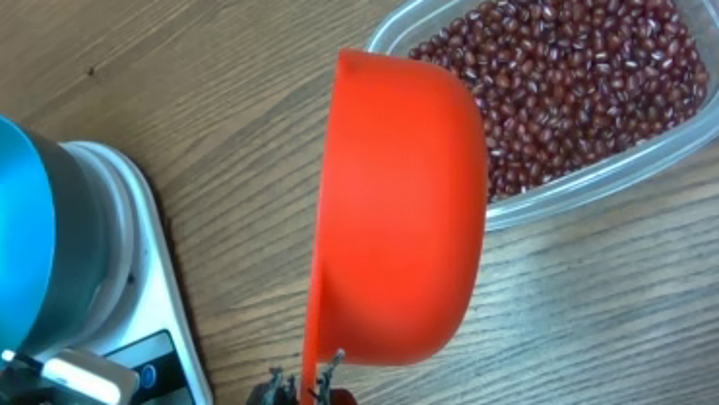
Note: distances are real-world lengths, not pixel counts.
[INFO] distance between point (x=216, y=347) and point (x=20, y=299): 148 millimeters
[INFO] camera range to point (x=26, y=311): 425 millimeters
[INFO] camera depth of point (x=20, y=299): 429 millimeters
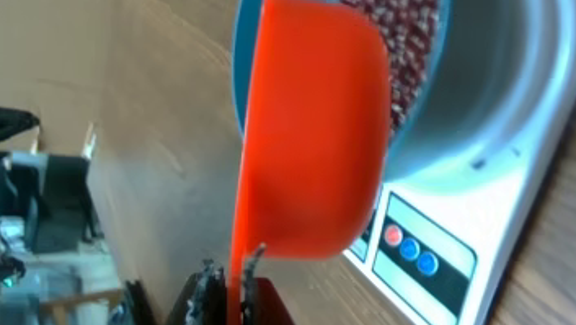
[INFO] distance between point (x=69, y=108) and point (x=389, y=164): 923 millimeters
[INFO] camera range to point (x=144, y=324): 687 millimeters
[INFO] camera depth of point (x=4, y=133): 346 millimeters
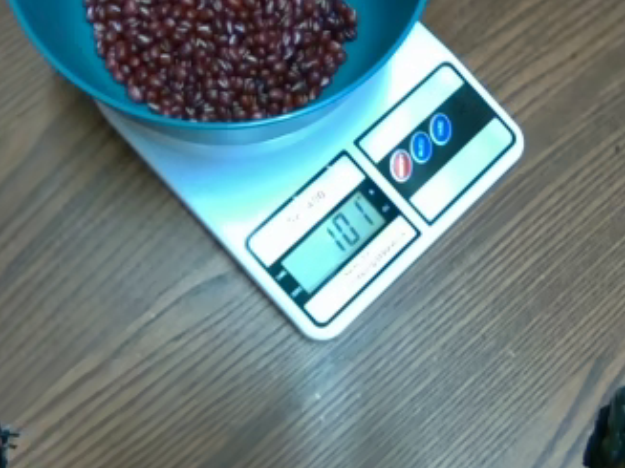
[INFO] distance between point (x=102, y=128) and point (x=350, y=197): 133 millimeters
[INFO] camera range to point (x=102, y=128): 317 millimeters
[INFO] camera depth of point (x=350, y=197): 299 millimeters
